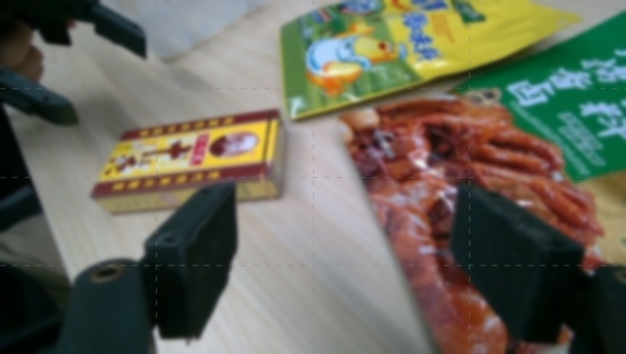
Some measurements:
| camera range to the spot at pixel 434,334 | 13.4 cm. |
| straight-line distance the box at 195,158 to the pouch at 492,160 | 17.3 cm. |
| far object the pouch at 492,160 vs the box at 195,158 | The box. |
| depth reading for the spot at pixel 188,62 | 32.8 cm. |
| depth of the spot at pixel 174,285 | 6.5 cm. |
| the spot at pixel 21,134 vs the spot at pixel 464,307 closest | The spot at pixel 464,307. |
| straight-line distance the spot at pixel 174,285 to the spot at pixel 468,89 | 21.9 cm. |
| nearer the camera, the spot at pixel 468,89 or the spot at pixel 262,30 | The spot at pixel 468,89. |
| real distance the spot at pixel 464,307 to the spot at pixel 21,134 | 39.7 cm. |
